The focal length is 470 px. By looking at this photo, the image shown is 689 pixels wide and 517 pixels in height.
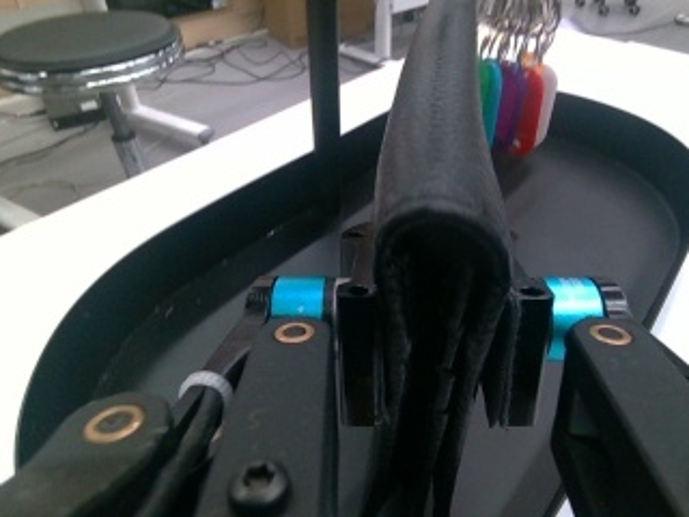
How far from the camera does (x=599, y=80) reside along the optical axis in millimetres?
353

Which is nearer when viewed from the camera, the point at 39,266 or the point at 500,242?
the point at 500,242

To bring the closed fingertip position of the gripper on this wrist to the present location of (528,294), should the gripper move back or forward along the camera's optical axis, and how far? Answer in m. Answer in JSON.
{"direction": "back", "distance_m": 0.030}

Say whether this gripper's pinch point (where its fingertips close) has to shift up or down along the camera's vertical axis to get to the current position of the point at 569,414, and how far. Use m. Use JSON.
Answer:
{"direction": "down", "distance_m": 0.019}

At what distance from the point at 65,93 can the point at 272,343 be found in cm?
88.5

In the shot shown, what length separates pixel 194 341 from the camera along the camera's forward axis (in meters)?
0.176

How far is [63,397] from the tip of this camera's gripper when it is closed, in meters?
0.108

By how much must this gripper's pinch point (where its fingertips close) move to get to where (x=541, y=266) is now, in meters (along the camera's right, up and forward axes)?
(0.066, 0.004, 0.084)

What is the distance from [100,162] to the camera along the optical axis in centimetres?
155.9

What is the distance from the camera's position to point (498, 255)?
7.0 centimetres

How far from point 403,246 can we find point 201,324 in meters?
0.129

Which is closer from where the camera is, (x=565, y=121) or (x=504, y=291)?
(x=504, y=291)

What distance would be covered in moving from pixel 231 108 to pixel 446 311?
1.869 metres

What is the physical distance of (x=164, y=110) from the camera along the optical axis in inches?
70.79

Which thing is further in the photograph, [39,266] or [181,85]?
[181,85]

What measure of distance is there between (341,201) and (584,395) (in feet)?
0.561

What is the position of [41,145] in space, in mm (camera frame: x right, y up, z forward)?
(-1008, 379, 1651)

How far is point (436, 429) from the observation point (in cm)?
8.3

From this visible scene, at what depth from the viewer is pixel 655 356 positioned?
0.064m

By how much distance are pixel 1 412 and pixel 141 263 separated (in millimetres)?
64

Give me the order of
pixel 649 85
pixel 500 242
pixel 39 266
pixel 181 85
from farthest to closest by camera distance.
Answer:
1. pixel 181 85
2. pixel 649 85
3. pixel 39 266
4. pixel 500 242

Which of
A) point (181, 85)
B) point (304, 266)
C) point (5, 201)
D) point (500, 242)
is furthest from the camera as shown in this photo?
point (181, 85)

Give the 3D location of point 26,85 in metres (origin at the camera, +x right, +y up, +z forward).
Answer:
(-0.499, 0.274, 0.781)

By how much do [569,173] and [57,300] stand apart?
256 mm

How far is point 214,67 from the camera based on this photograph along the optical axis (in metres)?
2.134

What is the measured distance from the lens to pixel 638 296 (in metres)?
0.180

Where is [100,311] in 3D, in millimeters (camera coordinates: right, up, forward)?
(-79, -17, 159)
